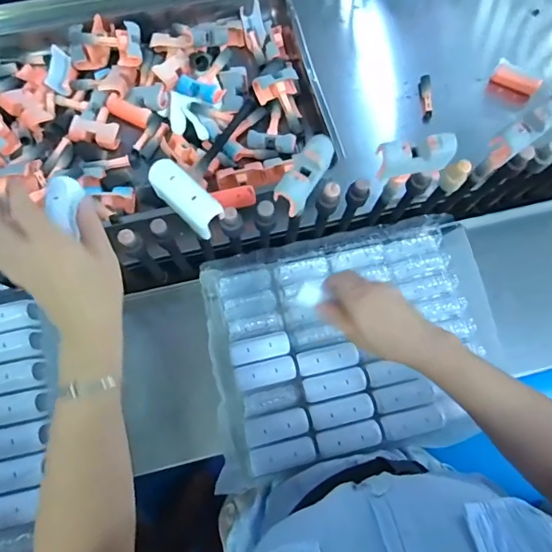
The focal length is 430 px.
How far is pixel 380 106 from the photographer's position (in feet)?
3.854

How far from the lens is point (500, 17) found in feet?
3.190

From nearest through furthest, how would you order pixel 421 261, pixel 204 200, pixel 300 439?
pixel 204 200, pixel 300 439, pixel 421 261

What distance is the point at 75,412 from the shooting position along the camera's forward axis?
13.38 inches

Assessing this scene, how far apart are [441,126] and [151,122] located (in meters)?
0.837

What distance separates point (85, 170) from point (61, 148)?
0.074 m

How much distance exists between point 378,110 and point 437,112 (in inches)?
6.28

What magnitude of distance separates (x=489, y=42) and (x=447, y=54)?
94 mm

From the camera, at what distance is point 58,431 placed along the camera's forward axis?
1.103ft

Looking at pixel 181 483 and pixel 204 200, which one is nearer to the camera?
pixel 204 200

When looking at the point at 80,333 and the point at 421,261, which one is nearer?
the point at 80,333

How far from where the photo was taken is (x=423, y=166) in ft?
1.383

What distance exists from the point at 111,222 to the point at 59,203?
0.229 meters

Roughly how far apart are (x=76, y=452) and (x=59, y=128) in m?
0.546

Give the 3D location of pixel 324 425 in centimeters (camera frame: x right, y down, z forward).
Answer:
(5.7, 17.6, 50.6)

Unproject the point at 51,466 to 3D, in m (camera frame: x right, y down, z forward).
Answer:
(-0.171, 0.146, 0.328)

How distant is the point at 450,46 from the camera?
1.049 meters

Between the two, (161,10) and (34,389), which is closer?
(34,389)

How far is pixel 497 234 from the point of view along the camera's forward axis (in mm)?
768

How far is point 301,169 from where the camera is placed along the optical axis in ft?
1.367

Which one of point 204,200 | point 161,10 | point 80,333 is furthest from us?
point 161,10

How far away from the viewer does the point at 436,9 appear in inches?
39.43

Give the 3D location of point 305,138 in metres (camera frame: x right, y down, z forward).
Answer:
(0.049, -0.228, 0.710)
